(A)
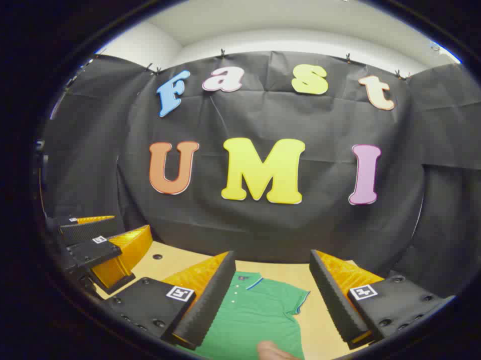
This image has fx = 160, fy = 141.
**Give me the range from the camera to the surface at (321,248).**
0.641 metres

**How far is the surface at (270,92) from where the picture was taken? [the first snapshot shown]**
0.701 metres

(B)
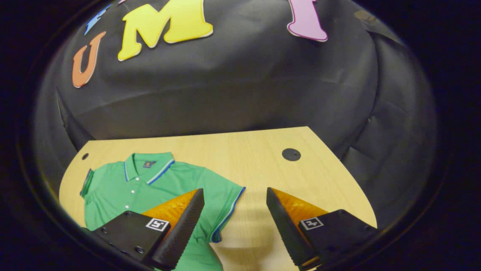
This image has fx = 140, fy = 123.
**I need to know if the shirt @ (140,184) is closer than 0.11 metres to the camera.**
no

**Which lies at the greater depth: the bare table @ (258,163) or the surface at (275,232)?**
the bare table @ (258,163)

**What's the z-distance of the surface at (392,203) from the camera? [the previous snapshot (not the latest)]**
0.531 metres

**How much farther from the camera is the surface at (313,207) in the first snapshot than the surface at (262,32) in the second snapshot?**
0.365 metres

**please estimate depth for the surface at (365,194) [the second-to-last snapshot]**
0.570 metres

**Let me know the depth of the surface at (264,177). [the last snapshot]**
0.297 metres

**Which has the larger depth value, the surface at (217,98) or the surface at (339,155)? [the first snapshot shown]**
the surface at (217,98)

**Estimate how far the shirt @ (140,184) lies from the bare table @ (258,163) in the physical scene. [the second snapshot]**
0.317 metres

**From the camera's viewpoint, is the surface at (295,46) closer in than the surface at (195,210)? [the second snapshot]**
no

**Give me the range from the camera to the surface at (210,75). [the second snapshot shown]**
0.347 metres

